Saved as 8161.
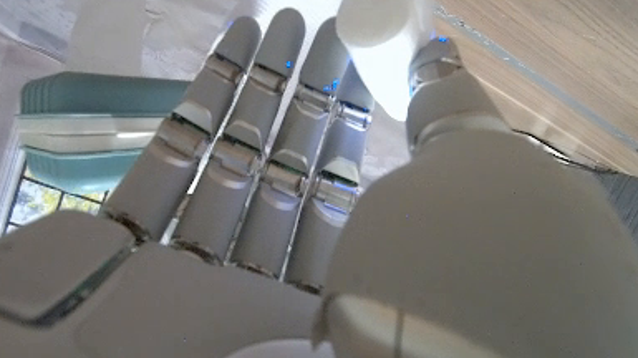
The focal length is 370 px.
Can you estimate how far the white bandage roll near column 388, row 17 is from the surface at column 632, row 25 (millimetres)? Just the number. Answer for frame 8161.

262

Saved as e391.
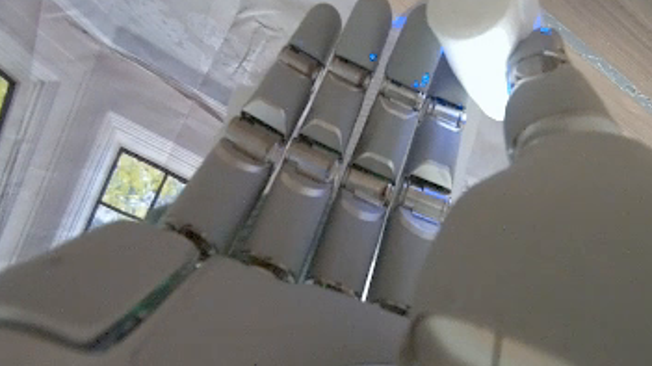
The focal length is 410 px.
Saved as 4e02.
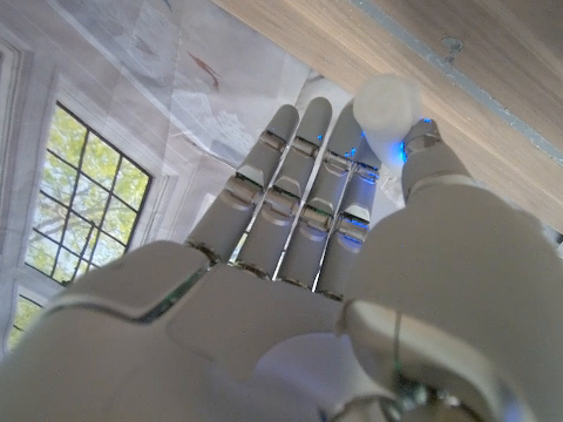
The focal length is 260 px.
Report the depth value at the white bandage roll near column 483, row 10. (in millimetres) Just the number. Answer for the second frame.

101

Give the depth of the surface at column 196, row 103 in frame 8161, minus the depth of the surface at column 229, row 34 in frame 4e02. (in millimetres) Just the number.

-317

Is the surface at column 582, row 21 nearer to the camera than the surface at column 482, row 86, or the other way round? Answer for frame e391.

surface at column 482, row 86

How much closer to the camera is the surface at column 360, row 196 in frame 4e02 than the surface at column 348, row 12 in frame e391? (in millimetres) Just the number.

387

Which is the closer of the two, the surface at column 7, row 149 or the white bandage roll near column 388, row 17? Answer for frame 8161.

white bandage roll near column 388, row 17

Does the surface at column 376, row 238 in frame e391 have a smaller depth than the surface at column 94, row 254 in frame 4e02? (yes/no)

Yes

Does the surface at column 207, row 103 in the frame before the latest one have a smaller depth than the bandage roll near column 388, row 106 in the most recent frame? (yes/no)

No

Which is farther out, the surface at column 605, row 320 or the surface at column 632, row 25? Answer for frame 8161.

surface at column 632, row 25

